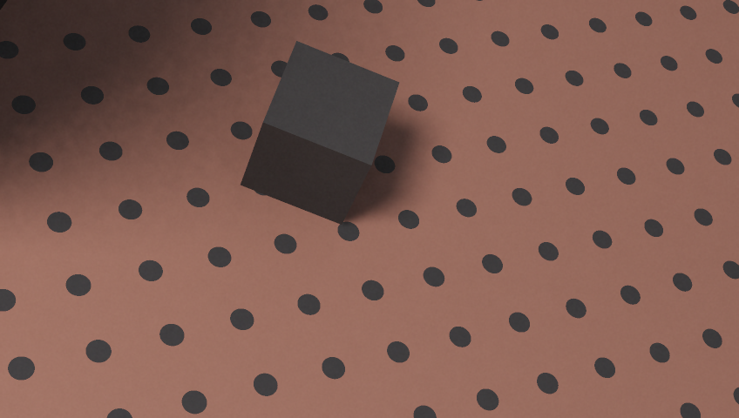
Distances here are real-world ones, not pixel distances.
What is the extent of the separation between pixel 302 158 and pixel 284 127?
19 mm

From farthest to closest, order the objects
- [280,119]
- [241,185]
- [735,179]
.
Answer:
[735,179]
[241,185]
[280,119]

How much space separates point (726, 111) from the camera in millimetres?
713

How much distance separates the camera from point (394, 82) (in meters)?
0.591

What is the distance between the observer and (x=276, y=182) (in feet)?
1.936

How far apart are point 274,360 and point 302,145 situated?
9.3 cm

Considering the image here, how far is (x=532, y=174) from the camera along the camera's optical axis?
65.1 cm

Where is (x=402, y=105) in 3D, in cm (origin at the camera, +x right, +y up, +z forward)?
(1.6, 5.2, 65.1)

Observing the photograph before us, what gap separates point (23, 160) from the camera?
1.884 feet

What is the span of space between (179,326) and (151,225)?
0.051 meters

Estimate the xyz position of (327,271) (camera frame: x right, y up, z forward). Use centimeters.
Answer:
(-1.9, -2.8, 58.8)

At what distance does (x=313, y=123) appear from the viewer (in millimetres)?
566

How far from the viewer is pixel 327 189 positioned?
0.584 meters

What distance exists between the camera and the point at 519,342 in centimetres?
59.6

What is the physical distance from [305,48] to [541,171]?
0.144 m

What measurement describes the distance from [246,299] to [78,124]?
0.113 metres

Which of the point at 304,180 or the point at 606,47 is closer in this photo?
the point at 304,180

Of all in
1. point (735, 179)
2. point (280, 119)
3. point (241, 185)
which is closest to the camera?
point (280, 119)

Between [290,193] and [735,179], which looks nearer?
[290,193]

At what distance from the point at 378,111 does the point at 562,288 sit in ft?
0.413

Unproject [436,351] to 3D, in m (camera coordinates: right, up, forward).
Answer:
(0.030, -0.064, 0.581)

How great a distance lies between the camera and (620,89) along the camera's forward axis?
69.9 cm
